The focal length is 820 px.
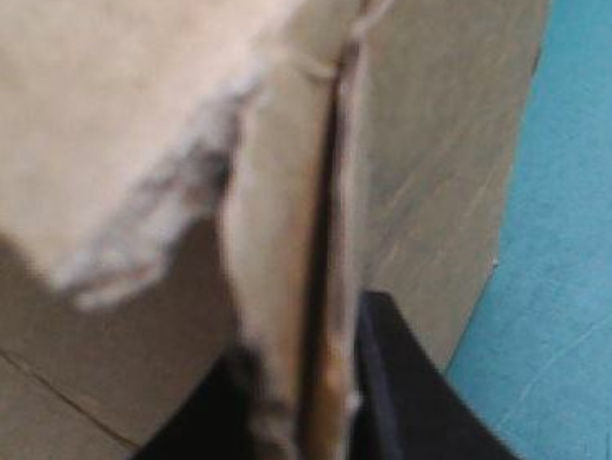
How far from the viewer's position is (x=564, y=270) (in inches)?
9.79

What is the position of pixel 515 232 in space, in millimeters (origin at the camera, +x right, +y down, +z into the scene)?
(65, 1, 255)

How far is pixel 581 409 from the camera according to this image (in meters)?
0.235

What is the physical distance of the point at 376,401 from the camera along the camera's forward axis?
91 millimetres

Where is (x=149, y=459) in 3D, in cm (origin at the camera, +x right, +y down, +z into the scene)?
(-1.4, 2.1, 7.9)

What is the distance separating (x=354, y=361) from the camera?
3.95 inches

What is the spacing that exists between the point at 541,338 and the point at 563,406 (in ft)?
0.063

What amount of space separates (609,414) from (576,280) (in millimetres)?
38

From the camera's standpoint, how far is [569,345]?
24.2cm

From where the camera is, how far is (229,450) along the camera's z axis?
0.081 meters

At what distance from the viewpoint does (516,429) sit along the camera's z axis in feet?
0.777

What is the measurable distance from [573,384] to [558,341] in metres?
0.012

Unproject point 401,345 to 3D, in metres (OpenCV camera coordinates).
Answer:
(0.012, 0.014, 0.103)

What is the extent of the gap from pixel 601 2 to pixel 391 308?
8.10 inches

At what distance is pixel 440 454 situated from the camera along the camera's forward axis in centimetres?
8.1

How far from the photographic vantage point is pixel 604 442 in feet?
0.761
